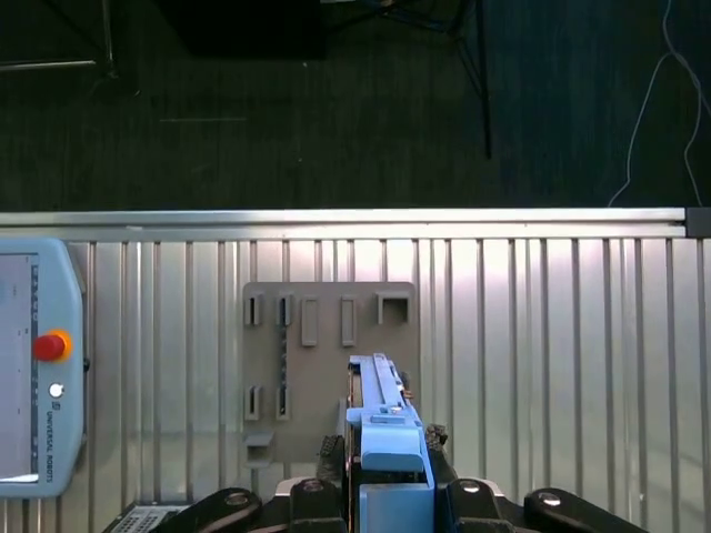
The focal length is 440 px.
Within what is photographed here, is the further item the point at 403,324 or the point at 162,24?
the point at 162,24

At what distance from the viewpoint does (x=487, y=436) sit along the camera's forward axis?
538 mm

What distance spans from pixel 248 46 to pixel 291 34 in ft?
0.463

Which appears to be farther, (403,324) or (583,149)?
(583,149)

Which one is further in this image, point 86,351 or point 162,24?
point 162,24

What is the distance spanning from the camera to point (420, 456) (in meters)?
0.129

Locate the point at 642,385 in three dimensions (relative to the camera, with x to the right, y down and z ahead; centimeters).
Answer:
(35.8, 14.1, 54.1)

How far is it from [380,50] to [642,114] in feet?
2.810

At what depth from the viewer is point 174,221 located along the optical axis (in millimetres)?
536

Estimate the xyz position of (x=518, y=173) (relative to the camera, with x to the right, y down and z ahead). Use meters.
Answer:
(0.510, -0.308, 1.363)

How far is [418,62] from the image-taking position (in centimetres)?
135.9

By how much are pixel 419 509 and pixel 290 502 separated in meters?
0.038

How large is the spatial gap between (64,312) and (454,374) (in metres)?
0.458

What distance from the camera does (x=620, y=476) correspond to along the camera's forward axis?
53.9 cm

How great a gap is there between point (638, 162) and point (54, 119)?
1.822 metres

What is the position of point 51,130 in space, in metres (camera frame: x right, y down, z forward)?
(-0.929, -0.437, 1.337)

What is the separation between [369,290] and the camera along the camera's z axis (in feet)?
1.733

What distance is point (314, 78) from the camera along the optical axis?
135.5 cm

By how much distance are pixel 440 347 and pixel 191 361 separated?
303 mm

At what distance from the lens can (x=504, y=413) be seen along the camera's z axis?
0.538m

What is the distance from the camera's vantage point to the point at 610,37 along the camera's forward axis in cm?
138.7
